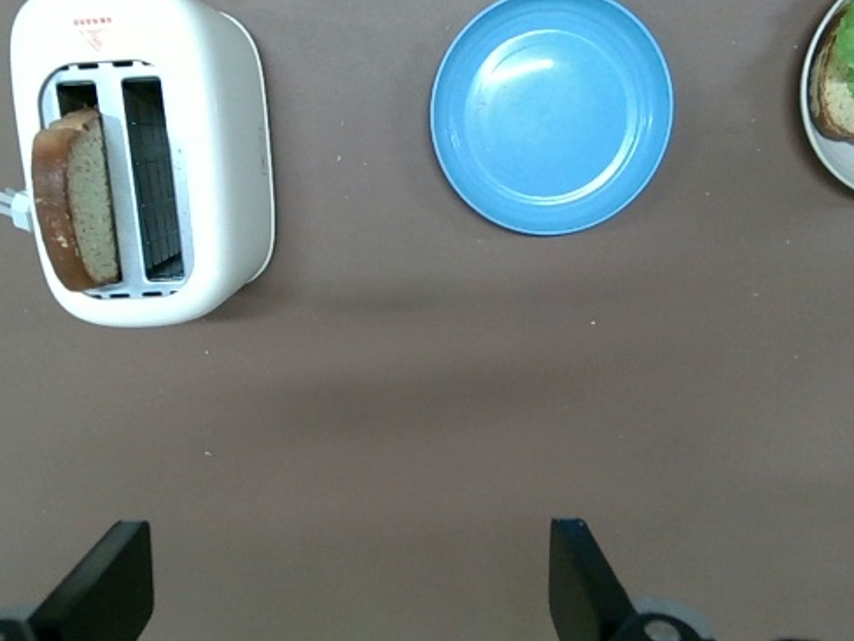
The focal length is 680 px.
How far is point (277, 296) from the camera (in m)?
0.610
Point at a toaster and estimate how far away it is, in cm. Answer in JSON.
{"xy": [128, 49], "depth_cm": 41.2}
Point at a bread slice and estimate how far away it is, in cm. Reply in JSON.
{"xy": [72, 200], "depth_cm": 38.6}
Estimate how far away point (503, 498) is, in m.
0.648
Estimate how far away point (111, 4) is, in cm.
40.5
